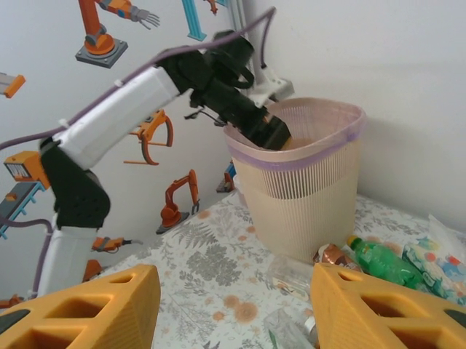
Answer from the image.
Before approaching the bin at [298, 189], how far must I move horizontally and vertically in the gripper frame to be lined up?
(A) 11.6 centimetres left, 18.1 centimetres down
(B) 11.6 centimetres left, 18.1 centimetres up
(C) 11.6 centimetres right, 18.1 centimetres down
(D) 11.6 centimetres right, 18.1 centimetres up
C
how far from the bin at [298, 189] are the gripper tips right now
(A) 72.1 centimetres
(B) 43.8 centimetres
B
